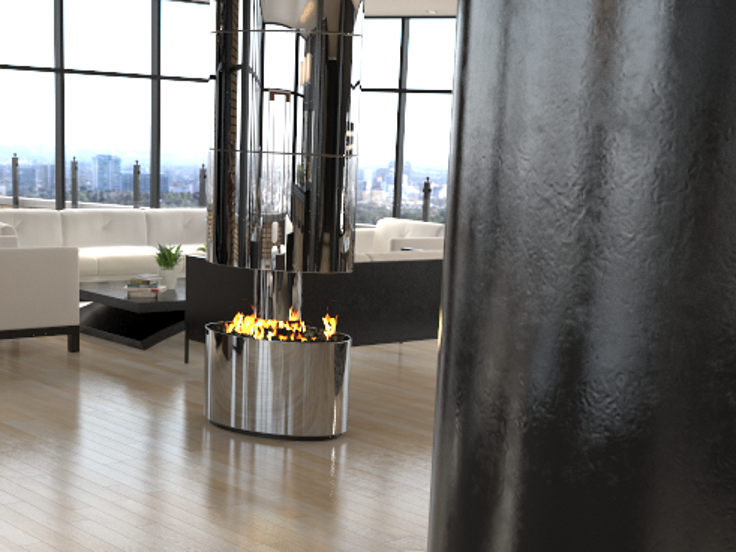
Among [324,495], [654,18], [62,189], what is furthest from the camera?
[62,189]

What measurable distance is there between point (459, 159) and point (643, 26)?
351 mm

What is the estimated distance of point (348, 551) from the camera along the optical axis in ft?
16.7

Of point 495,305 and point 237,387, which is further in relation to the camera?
point 237,387

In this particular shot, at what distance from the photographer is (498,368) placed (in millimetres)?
1956

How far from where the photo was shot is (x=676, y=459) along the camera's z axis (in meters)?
1.84

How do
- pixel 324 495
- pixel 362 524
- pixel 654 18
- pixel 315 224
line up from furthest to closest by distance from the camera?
pixel 315 224 > pixel 324 495 > pixel 362 524 > pixel 654 18

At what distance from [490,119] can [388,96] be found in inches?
461

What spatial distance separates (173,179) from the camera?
1273 cm

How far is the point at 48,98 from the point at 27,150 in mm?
498

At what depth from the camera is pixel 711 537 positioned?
6.05 feet

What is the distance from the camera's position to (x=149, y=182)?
41.2 ft

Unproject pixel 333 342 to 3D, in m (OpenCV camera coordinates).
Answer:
(-0.18, 0.35, 6.92)

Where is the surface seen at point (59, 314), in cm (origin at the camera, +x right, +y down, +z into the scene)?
(-216, 27, 929)

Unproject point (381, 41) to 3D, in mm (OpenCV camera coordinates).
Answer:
(133, -2309, 13570)

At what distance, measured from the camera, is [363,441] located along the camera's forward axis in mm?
7000

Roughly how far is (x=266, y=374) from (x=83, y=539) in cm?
197

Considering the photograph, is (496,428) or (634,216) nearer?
(634,216)

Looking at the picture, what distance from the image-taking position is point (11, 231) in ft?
35.0

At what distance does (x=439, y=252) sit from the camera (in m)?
9.62

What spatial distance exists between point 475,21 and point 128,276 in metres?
9.68

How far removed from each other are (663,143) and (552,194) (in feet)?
0.55
